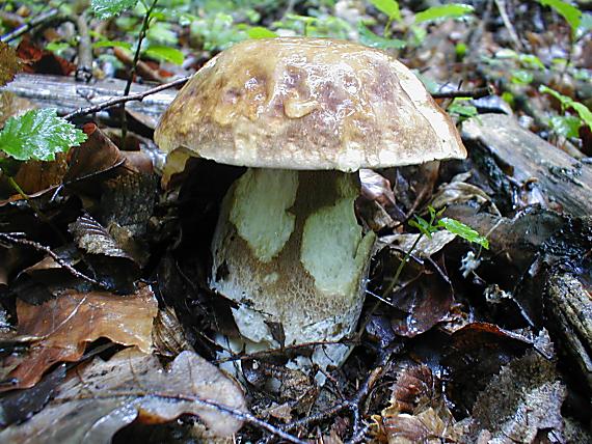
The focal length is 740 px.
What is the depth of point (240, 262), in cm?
31.1
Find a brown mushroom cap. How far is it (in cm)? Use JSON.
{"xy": [307, 109], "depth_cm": 26.0}
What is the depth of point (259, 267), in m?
0.308
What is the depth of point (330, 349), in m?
0.318
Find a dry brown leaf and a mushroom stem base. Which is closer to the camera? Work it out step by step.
Dry brown leaf: pixel (79, 327), depth ≈ 26.7 cm
Mushroom stem base: pixel (293, 257), depth ≈ 30.7 cm
Compare the depths: 26.7 < 30.7
Closer: dry brown leaf
